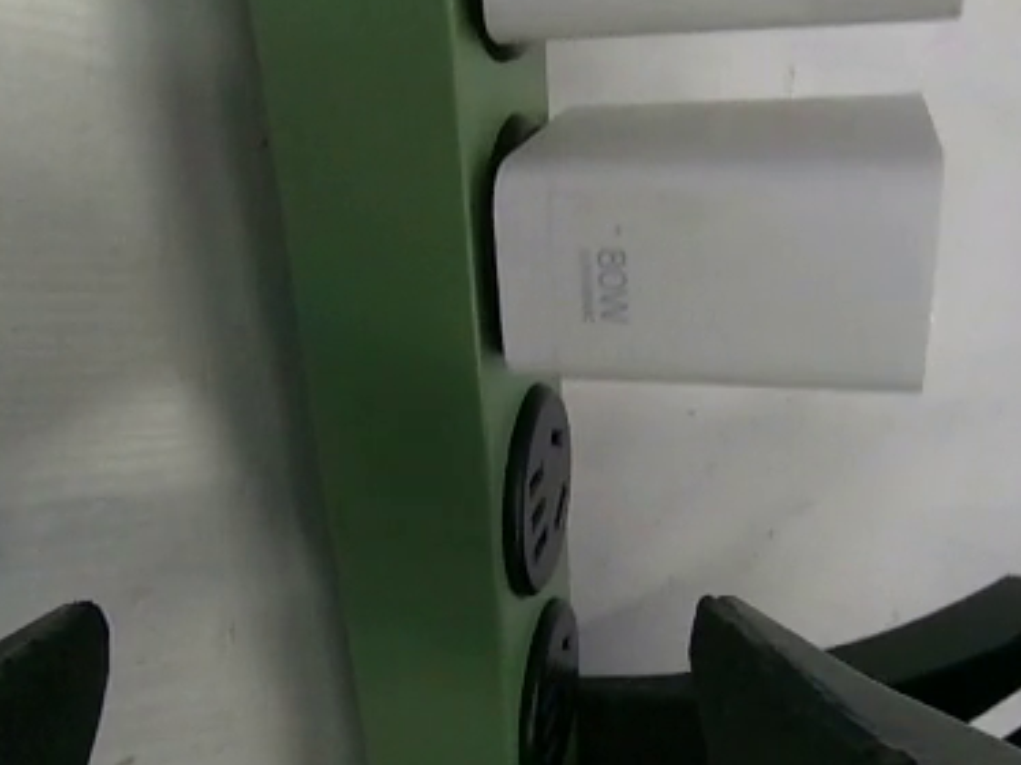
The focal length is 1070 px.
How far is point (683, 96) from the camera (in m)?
0.234
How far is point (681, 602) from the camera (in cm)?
29.6
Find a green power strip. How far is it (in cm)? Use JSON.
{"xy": [391, 102], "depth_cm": 13.8}
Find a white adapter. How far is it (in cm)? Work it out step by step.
Location: (681, 241)
Endpoints: (495, 243), (935, 243)
Size in the image = 935 - 495 = 440 px
Real size ≈ 5.3 cm
Distance from the camera = focal length × real size / size in the image = 1070 × 5.3 / 440 = 12.9 cm
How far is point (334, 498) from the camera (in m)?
0.170
